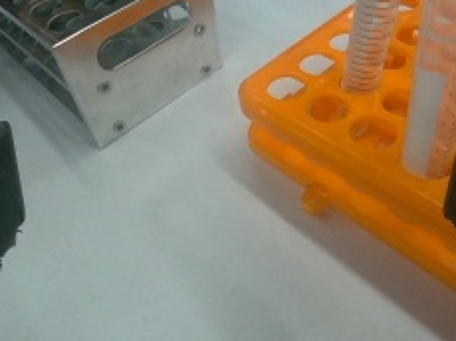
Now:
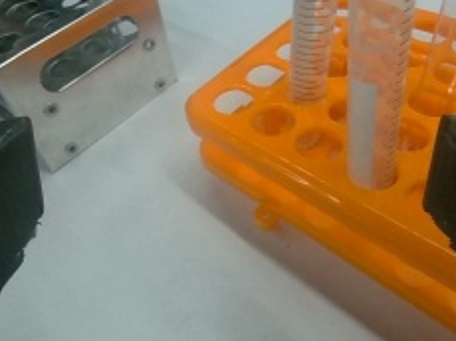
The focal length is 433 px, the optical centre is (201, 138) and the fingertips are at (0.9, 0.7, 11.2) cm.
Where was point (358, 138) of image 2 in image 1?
[417, 127]
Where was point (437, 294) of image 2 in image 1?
out of view
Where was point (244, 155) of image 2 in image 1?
[295, 140]
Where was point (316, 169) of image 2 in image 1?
[369, 156]
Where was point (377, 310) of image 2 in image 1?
[420, 296]
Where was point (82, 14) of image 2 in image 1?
out of view
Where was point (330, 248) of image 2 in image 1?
[375, 234]
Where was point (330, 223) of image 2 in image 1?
[378, 209]
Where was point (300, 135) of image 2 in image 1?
[353, 123]
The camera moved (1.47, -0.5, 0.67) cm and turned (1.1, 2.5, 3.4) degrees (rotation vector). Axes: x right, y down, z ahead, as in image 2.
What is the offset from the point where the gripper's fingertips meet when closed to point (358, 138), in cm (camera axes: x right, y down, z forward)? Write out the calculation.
Match in image 1: (417, 127)
Lens distortion: small
Corrected for the turn = (417, 127) rotated by (-1.1, -2.5, -3.4) degrees = (393, 123)
Shift in x = 393 - 358 = 35 px
Pixels from centre = 393 - 201 = 192 px
Depth = (focal length * move right - pixels from centre * move ahead) / shift = (433 * 1.47 - 192 * 0.67) / 35 = (636.51 - 128.64) / 35 = 507.87 / 35 = 14.5 cm
Right of the camera = (x - centre x) * depth / focal length = (358 - 201) * 14.5 / 433 = 5.3 cm
Down from the camera = (y - centre y) * depth / focal length = (138 - 138) * 14.5 / 433 = 0.0 cm
From the fingertips = (right, down, depth) - fingertips = (5.3, 0.0, 14.5) - (0.9, 0.7, 11.2) = (4.4, -0.7, 3.3) cm
Is that point where the fingertips would close? no
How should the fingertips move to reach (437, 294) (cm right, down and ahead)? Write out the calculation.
Match in image 1: out of view, so can't triangulate
Depth: about 14.1 cm
Right of the camera = (x - centre x) * depth / focal length = (437 - 201) * 14.1 / 433 = 7.7 cm
Down from the camera = (y - centre y) * depth / focal length = (294 - 138) * 14.1 / 433 = 5.1 cm
From the fingertips = (right, down, depth) - fingertips = (7.7, 5.1, 14.1) - (0.9, 0.7, 11.2) = (6.8, 4.4, 2.9) cm
Is that point where the fingertips would close? no
